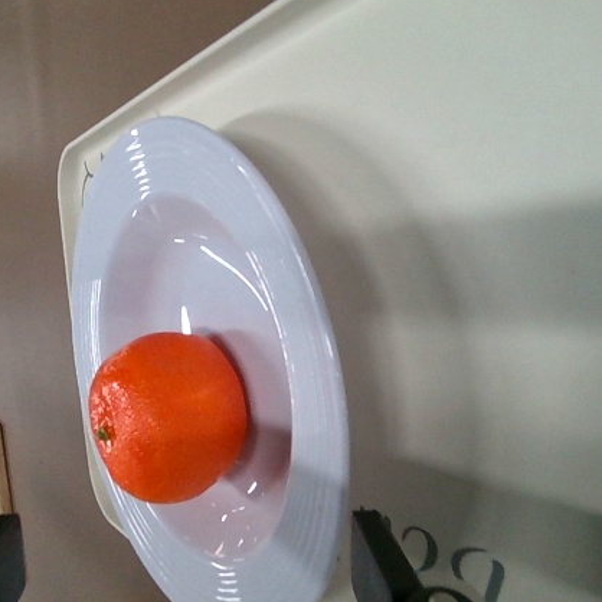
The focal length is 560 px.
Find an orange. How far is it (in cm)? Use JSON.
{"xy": [169, 406], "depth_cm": 22.0}
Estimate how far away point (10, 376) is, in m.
0.668
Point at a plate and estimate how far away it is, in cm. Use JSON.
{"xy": [187, 245], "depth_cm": 26.4}
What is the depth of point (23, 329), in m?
0.587
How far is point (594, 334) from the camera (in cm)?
13.2
